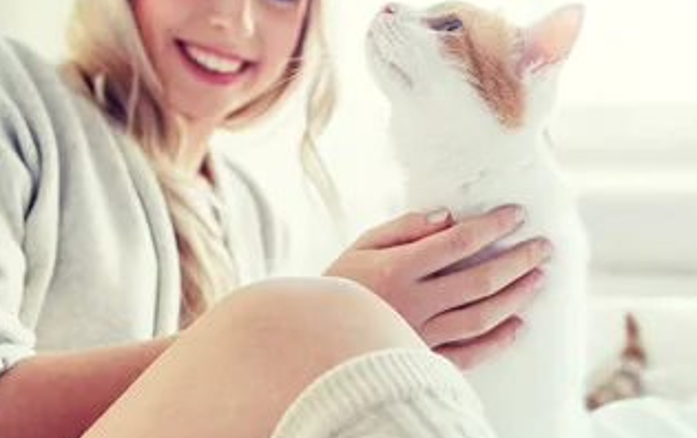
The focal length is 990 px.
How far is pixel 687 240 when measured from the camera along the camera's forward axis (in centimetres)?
142

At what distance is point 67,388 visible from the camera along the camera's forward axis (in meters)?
0.70

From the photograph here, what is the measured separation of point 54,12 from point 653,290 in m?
1.06

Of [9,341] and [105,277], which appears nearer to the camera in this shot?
[9,341]

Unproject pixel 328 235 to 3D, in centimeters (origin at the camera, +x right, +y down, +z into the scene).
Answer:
(-3, 2, 152)

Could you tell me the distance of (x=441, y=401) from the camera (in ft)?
1.59

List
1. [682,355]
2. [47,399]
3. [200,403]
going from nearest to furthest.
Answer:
[200,403]
[47,399]
[682,355]

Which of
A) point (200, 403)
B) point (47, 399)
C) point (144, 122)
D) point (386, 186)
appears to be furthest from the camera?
point (386, 186)

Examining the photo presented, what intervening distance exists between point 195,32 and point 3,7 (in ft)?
2.58

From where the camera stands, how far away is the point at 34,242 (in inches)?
33.1

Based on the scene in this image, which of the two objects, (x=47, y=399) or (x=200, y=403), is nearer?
(x=200, y=403)

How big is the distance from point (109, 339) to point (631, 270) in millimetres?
848

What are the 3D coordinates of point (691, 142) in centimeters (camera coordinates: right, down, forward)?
(61, -14, 173)

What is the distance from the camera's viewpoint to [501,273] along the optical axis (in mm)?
827

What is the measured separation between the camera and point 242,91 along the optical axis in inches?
43.5

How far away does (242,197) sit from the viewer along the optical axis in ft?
4.07

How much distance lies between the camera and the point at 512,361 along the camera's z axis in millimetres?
855

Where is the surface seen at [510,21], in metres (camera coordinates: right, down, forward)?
(0.16, -0.19, 0.95)

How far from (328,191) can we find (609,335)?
397 mm

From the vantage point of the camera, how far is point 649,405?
111cm

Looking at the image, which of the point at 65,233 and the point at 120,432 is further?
the point at 65,233

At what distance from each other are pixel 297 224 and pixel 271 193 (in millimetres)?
149

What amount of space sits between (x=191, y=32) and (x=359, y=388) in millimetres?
626
